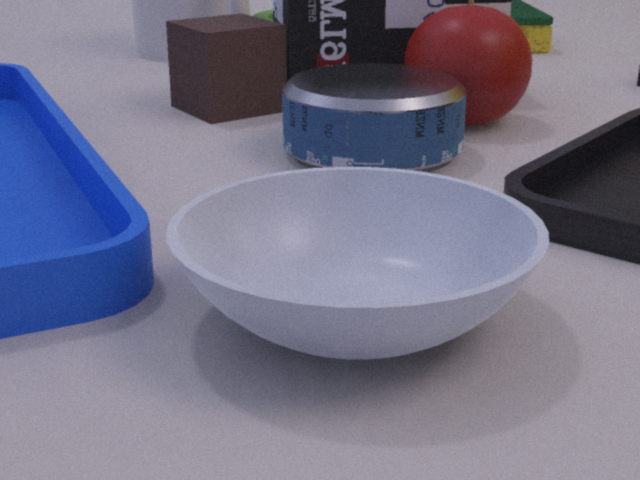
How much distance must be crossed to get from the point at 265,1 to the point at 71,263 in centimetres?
69.2

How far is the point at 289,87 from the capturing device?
423mm

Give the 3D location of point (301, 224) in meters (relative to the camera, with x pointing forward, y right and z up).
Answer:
(0.315, -0.006, 0.005)

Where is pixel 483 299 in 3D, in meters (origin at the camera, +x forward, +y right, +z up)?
(0.233, 0.041, -0.015)

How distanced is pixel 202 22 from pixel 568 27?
0.387m

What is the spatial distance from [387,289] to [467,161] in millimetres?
155

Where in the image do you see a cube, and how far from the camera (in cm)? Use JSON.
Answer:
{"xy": [226, 66], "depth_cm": 48.6}

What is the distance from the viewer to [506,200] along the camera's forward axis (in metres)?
0.292

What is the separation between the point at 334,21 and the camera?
19.73 inches

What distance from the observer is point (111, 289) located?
0.926 feet

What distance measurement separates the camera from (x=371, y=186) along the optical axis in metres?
0.320

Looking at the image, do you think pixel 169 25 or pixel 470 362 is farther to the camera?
pixel 169 25

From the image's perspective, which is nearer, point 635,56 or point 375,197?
point 375,197

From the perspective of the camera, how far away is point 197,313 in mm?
287

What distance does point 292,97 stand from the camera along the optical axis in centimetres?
41.4

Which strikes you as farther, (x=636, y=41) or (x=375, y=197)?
(x=636, y=41)

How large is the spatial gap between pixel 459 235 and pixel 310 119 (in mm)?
126

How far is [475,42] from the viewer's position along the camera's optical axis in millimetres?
451
